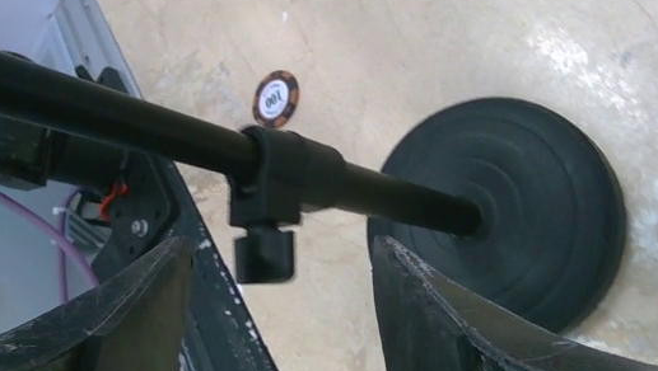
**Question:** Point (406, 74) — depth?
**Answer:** 0.305 m

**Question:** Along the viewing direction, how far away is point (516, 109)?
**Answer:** 0.254 m

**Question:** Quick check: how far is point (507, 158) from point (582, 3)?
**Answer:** 0.077 m

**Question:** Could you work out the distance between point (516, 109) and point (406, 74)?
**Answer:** 0.070 m

